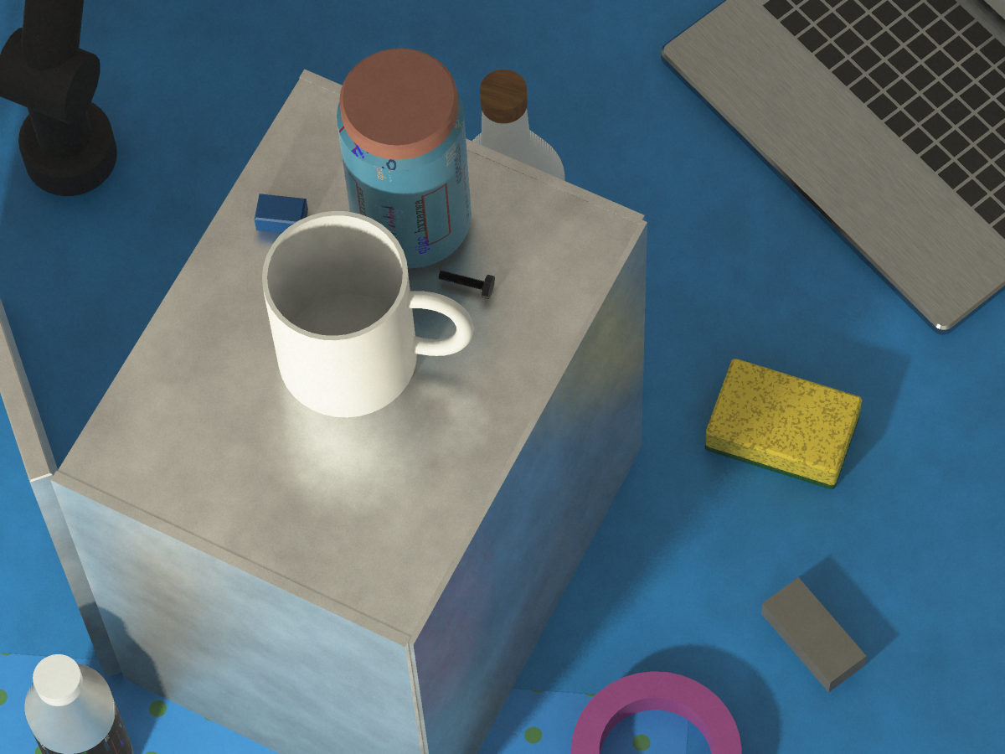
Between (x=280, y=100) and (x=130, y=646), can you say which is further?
(x=280, y=100)

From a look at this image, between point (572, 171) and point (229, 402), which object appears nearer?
point (229, 402)

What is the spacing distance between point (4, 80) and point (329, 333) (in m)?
0.44

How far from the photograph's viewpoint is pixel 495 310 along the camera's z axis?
6.444ft

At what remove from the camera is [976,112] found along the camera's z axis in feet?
7.82

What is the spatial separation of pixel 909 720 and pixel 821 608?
9.5cm

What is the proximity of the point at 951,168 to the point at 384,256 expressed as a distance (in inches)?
24.04

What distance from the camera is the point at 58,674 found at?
2.05 metres

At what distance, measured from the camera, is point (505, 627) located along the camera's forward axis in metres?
2.10

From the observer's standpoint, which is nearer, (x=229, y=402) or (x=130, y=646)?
(x=229, y=402)

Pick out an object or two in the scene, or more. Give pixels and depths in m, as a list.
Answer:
- bolt (471, 282): 1.962 m
- jar (406, 152): 1.851 m

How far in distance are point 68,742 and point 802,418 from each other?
55.7 cm

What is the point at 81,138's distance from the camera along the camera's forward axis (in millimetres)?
2349

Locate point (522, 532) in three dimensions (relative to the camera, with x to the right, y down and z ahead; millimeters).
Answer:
(12, 97, 2024)

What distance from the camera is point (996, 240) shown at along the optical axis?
233.6 cm

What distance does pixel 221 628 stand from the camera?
6.603ft

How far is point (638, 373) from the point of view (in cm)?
216.1

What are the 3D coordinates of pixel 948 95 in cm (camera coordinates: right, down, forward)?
(32.7, -20.6, 238.8)
